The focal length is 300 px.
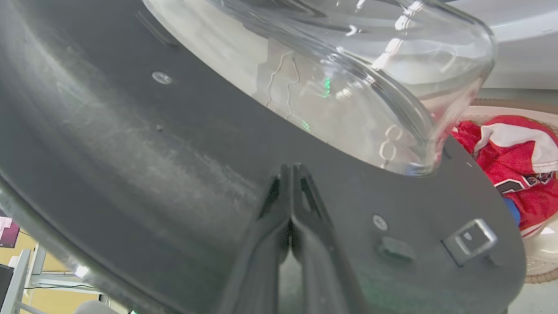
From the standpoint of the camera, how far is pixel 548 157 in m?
0.435

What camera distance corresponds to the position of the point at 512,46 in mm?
383

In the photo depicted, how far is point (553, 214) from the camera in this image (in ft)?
1.513

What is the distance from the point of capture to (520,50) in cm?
38.6

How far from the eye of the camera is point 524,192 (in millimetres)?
478

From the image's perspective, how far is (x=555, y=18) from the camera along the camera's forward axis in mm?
313

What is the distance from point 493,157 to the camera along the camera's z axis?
49.7 centimetres

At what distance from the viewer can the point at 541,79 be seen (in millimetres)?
448
